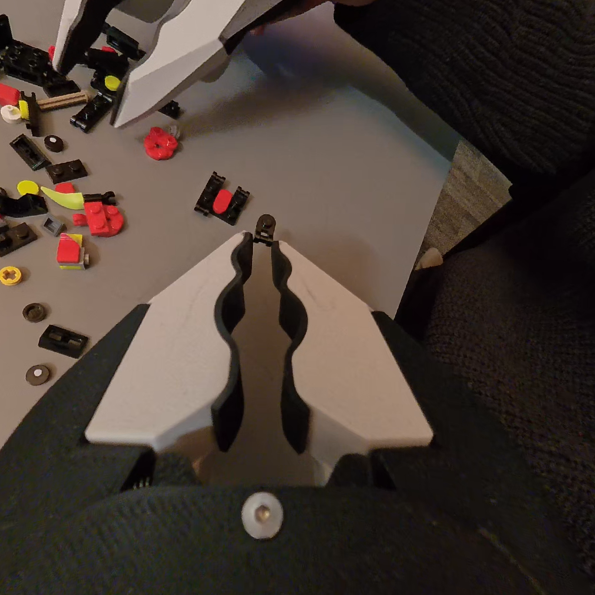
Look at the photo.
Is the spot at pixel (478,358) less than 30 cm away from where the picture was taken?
yep
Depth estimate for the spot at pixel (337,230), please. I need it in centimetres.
23.9 cm
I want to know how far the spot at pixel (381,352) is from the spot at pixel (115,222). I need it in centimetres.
13.9 cm
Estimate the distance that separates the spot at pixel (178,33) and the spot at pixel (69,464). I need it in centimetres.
16.4 cm
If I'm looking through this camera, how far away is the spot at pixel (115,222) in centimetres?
15.9 cm
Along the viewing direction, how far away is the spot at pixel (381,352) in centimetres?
8.5 cm
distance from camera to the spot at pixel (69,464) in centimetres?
5.9 cm
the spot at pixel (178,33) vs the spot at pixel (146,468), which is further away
the spot at pixel (178,33)
